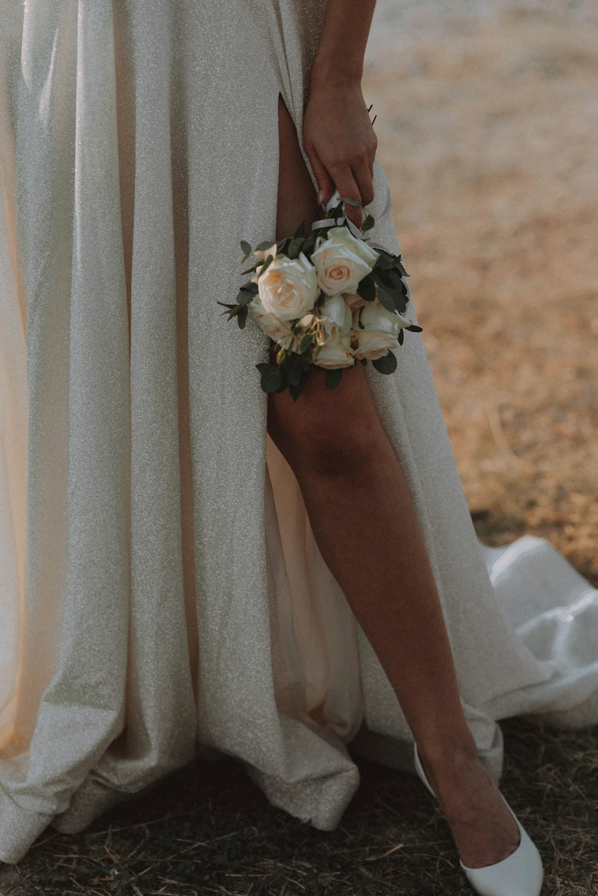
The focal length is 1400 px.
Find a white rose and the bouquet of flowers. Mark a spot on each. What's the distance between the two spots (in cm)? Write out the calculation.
White rose: at (342, 261), depth ≈ 160.0 cm
Bouquet of flowers: at (324, 301), depth ≈ 162.8 cm
Gap in the image plane ≈ 4.8 cm
Depth gap = 162.8 - 160.0 = 2.8 cm
Straight-line distance = √(gap in the image plane² + depth gap²) = √(4.8² + 2.8²) = 5.6 cm
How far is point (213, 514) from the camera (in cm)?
180.0
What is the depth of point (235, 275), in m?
1.724
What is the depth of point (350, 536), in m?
1.741
